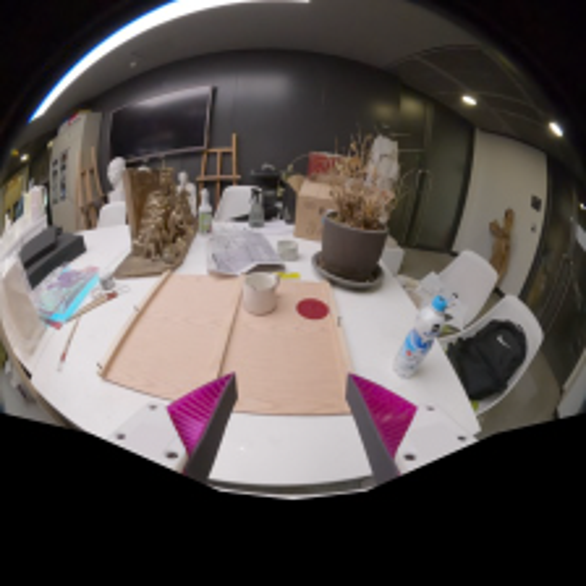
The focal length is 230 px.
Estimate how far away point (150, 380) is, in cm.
37.9
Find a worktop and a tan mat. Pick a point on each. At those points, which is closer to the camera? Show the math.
Worktop: at (289, 451), depth ≈ 31.2 cm
Tan mat: at (236, 341), depth ≈ 51.1 cm
Compare the depths: 31.2 < 51.1
Closer to the camera: worktop
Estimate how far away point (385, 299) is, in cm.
71.8
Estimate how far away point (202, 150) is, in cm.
207.5
